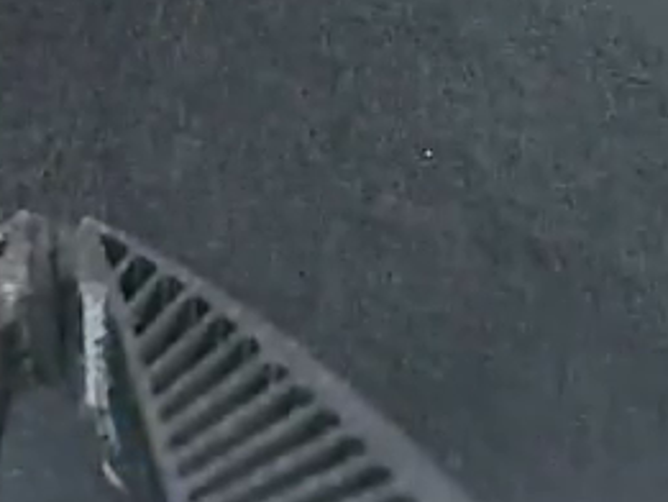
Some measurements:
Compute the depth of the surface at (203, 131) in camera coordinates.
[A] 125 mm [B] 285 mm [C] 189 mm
[C]

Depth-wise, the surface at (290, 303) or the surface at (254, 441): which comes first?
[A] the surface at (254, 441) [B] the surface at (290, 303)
[A]

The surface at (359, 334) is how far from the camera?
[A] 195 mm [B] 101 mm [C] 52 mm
[A]

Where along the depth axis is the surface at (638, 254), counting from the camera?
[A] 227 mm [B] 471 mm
[A]

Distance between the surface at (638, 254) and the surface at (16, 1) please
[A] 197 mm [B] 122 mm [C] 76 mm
[B]

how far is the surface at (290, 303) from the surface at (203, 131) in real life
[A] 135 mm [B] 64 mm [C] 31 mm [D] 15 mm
[C]

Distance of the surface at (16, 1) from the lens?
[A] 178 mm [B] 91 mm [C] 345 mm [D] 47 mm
[A]

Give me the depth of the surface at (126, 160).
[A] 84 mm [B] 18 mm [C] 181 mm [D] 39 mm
[C]

